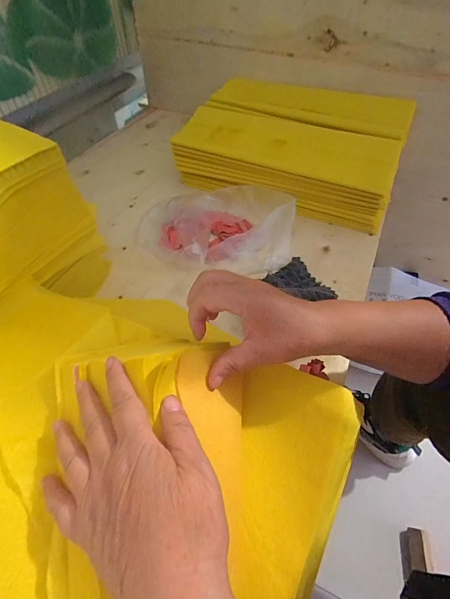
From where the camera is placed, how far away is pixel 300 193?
51.0 cm

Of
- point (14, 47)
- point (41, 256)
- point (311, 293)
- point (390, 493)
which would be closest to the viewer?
point (41, 256)

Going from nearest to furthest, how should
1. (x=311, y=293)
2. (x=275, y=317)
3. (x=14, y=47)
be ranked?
(x=275, y=317)
(x=311, y=293)
(x=14, y=47)

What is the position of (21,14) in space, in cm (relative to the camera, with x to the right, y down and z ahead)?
(-32.6, -45.5, 49.2)

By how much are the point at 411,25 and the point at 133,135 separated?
580mm

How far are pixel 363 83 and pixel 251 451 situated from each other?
0.71 metres

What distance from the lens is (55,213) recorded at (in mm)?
333

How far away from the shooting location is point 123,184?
60.2cm

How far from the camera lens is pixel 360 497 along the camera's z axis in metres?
0.66

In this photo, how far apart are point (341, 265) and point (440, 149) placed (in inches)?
15.87

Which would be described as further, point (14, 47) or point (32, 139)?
point (14, 47)

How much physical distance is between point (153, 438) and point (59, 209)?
26.9cm

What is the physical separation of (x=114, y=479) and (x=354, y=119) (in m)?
0.62

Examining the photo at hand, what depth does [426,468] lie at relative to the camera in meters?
0.63

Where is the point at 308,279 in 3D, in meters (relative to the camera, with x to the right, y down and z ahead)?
(0.121, -0.029, 0.448)

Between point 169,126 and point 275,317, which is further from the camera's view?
point 169,126

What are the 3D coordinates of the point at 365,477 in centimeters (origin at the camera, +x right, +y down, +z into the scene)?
(30.5, 38.7, 66.9)

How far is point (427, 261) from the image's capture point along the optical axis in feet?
2.64

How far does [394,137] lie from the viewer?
496 mm

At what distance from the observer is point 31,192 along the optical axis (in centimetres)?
29.5

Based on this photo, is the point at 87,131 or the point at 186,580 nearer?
the point at 186,580

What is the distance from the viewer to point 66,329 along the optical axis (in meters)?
0.30

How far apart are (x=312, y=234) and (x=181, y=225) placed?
0.22 metres
